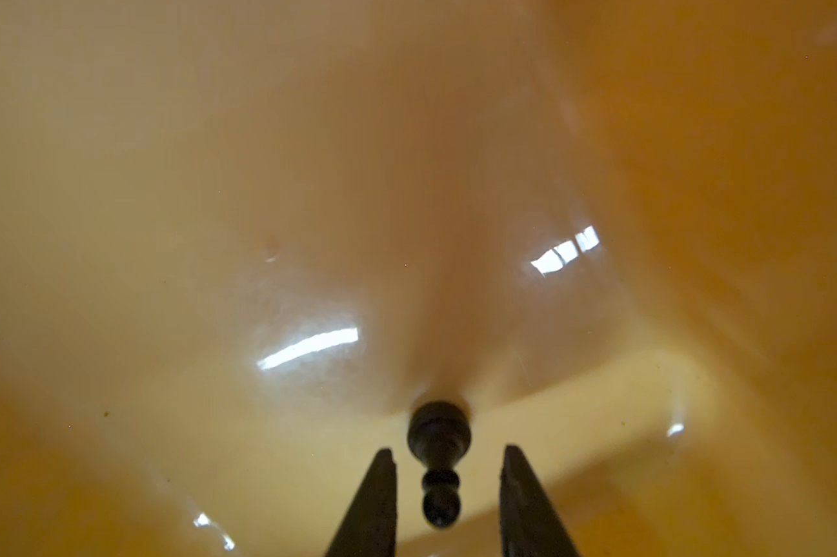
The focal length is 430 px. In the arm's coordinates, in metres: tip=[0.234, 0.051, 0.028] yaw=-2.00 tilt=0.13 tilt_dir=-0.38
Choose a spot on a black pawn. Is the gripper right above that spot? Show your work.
Black pawn: pixel (437, 437)
Going straight down, the gripper lands at: (437, 471)
Gap right in the image ≈ 0.000 m
Gap up in the image ≈ 0.000 m
Image right, in the arm's axes = (cos(yaw), sin(yaw)) = (cos(-2.00), sin(-2.00)) = (-0.416, -0.909)
Image up, in the arm's axes = (-sin(yaw), cos(yaw)) = (0.909, -0.416)
Move = gap right · image right + gap up · image up = 0.000 · (-0.416, -0.909) + 0.000 · (0.909, -0.416) = (0.000, 0.000) m
Goal = tip + move = (0.234, 0.051) + (0.000, 0.000) = (0.234, 0.051) m
Distance to move = √(0.000² + 0.000²) = 0.000 m
Lined up (within 0.02 m)? 0.000 < 0.02, so yes
